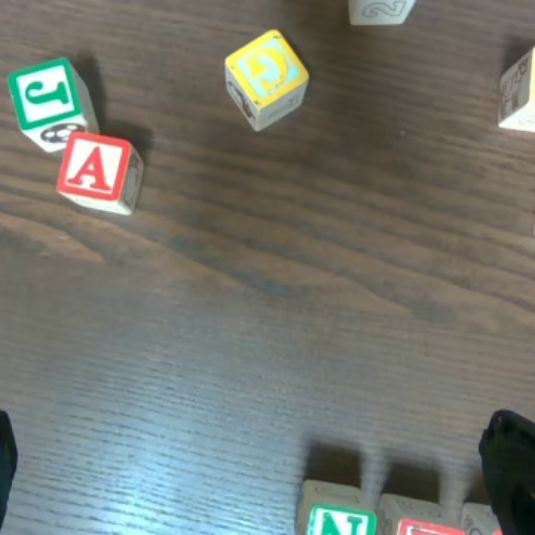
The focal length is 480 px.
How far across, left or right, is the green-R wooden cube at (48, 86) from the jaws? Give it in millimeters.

I'd say 92 mm left.

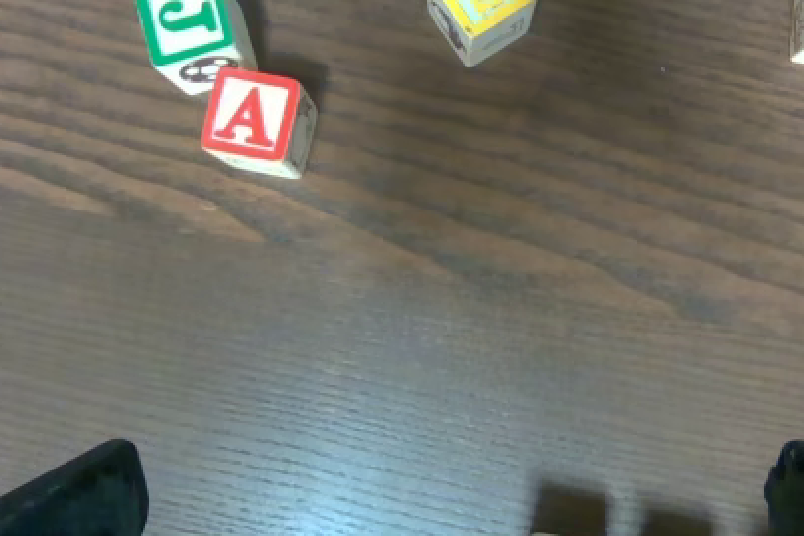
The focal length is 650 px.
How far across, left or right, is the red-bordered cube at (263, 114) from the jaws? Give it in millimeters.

I'd say 65 mm left.

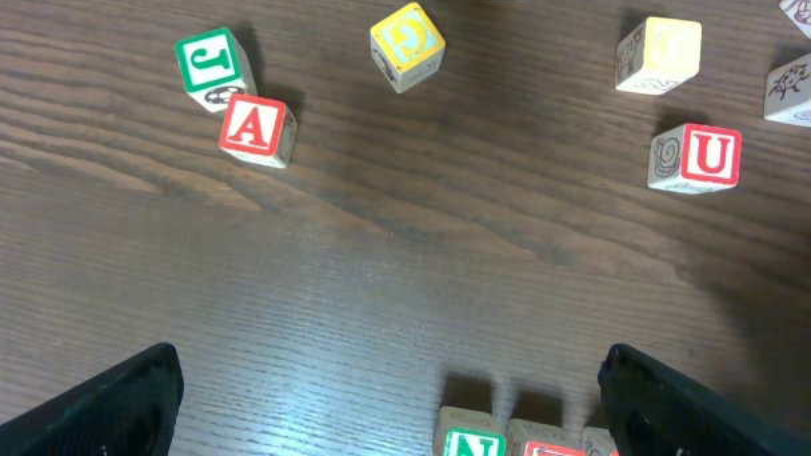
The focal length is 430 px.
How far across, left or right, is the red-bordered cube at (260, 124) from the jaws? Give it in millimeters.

I'd say 65 mm left.

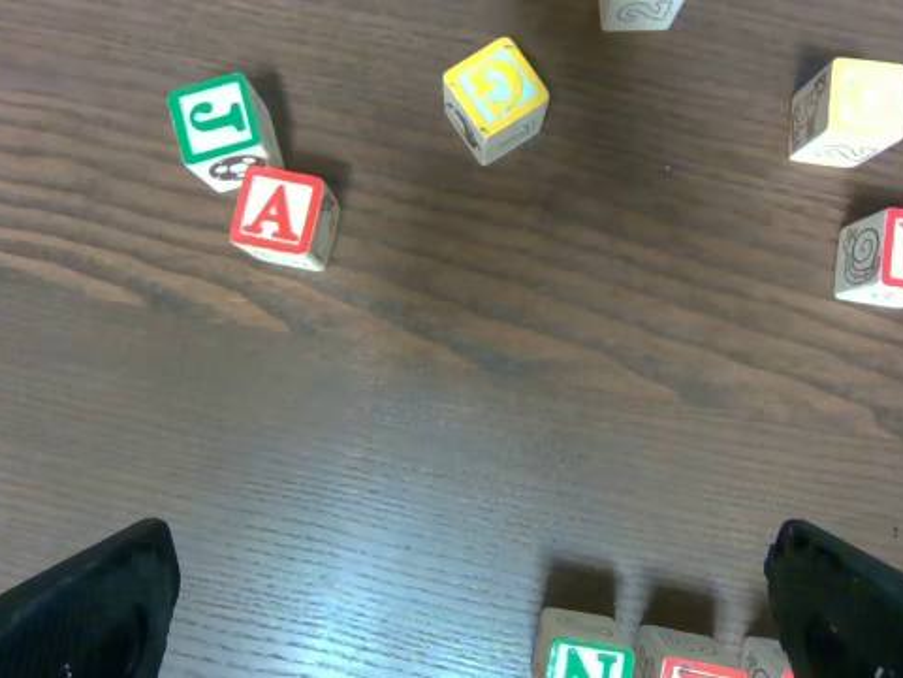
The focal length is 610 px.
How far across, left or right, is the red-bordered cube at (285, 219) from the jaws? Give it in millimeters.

I'd say 66 mm left.

